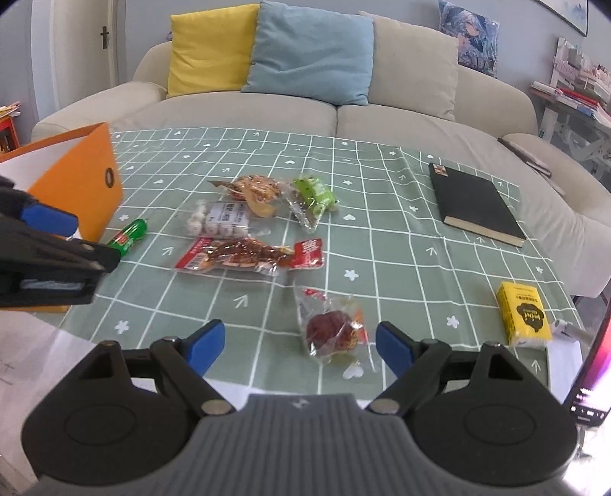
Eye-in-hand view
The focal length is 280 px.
From the lens, the spot at pixel (137, 318) is about 0.208 m away.
From the lens, the spot at pixel (314, 336) is about 0.183 m away.
From the lens, the spot at pixel (256, 143) is about 0.516 m away.
From the lens, the spot at pixel (358, 337) is about 0.184 m away.
From the lens, the spot at pixel (338, 137) is about 0.605 m away.
From the lens, the spot at pixel (106, 58) is about 1.773 m away.
The 3D distance between the spot at pixel (137, 318) and the spot at pixel (358, 337) comes to 0.177 m.
